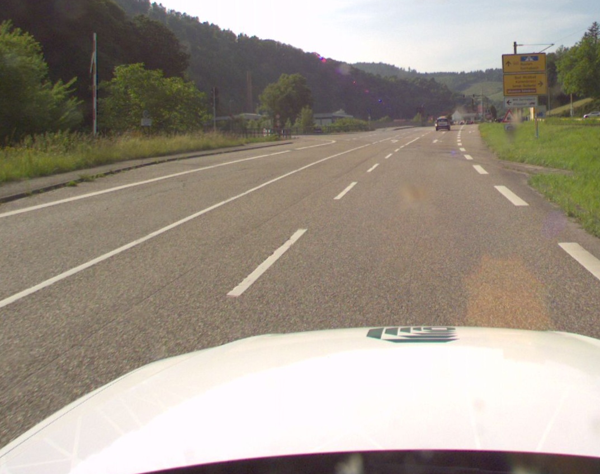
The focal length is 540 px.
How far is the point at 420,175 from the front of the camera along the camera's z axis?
13713 millimetres

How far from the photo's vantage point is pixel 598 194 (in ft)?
26.8

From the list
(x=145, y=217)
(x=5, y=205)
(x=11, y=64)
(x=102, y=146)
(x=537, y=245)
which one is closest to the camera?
(x=537, y=245)

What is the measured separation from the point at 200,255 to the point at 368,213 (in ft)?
9.93

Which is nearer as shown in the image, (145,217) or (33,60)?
(145,217)

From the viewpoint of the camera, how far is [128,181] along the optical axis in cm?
1313

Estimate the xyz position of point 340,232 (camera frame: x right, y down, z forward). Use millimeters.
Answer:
(571, -65, 7327)

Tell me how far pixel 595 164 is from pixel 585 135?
712 centimetres

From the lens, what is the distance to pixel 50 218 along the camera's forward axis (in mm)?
9077

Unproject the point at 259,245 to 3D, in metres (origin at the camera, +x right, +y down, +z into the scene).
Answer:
(-0.42, 0.07, 6.71)

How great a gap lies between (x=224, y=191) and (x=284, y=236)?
492 cm

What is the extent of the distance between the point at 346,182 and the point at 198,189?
323cm

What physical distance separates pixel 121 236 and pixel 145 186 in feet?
18.7

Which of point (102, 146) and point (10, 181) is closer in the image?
point (10, 181)

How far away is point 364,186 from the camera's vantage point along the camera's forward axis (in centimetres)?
1181

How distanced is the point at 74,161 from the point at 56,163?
102 centimetres

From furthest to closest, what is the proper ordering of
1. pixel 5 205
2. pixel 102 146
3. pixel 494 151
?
pixel 494 151, pixel 102 146, pixel 5 205

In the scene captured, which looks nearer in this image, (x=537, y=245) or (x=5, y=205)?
(x=537, y=245)

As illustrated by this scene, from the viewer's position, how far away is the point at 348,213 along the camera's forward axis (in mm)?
8658

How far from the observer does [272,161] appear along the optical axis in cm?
1959

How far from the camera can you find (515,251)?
5947 millimetres

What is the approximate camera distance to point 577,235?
6464 mm

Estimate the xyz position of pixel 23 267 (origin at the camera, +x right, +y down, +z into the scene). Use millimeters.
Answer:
(-2672, 228, 6230)
